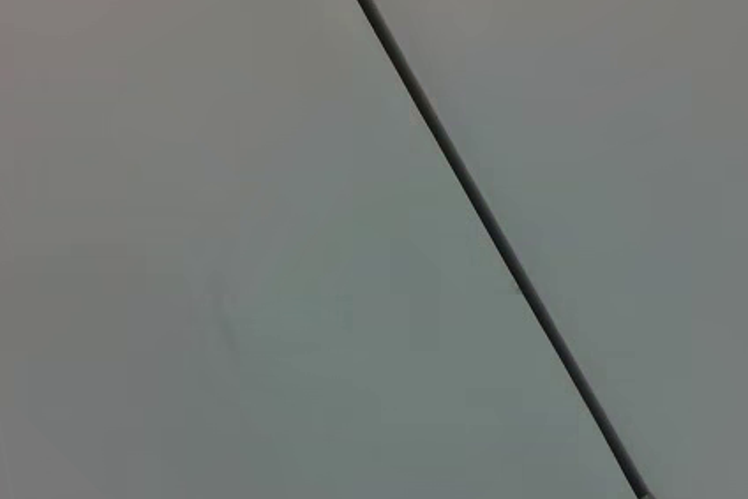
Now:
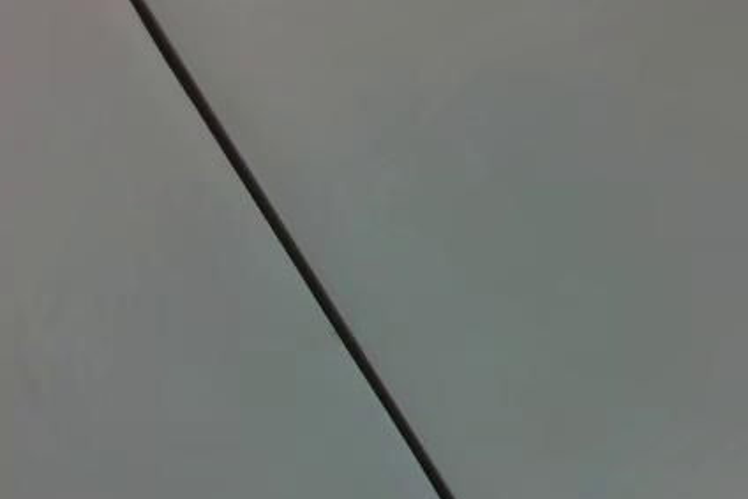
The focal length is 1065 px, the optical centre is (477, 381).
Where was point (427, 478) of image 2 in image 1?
[602, 437]
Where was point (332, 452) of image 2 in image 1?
[506, 405]
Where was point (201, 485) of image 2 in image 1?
[375, 434]
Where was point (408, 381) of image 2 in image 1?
[586, 336]
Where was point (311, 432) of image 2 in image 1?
[485, 385]
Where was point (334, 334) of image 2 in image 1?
[512, 284]
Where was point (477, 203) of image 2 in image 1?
[666, 150]
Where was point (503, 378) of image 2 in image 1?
[686, 335]
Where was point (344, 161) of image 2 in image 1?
[529, 104]
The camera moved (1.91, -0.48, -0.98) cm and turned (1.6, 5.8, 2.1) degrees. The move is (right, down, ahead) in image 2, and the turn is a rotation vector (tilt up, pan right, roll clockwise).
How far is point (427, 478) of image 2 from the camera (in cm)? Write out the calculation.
Same point in image 1: (602, 437)
Lens distortion: small
Without the rotation = (602, 437) rotated by (-1.6, -5.8, -2.1) degrees = (496, 464)
Shift in x = 496 − 427 = 69 px
Pixels from centre = 496 − 477 = 19 px
Depth = (focal length × move right − pixels from centre × move ahead) ÷ shift = (1065 × 1.91 − 19 × (-0.98)) ÷ 69 = (2034.15 − (-18.62)) ÷ 69 = 2052.77 ÷ 69 = 29.8 cm
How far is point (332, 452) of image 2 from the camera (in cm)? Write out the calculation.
Same point in image 1: (506, 405)
Lens distortion: small
Without the rotation = (506, 405) rotated by (-1.6, -5.8, -2.1) degrees = (399, 436)
Shift in x = 399 − 332 = 67 px
Pixels from centre = 399 − 477 = -78 px
Depth = (focal length × move right − pixels from centre × move ahead) ÷ shift = (1065 × 1.91 − (-78) × (-0.98)) ÷ 67 = (2034.15 − 76.44) ÷ 67 = 1957.71 ÷ 67 = 29.2 cm
